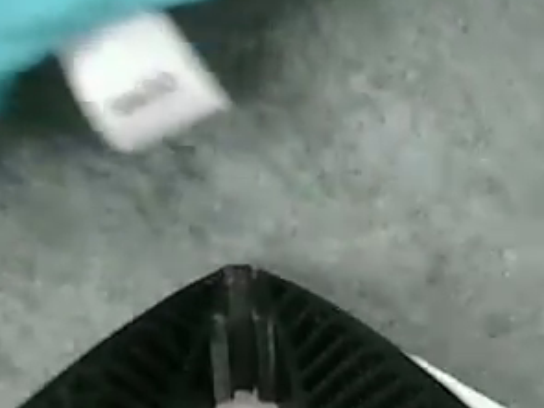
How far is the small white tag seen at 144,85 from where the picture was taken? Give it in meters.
About 0.092 meters from the camera.
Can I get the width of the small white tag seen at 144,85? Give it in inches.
Just about 0.6 inches.
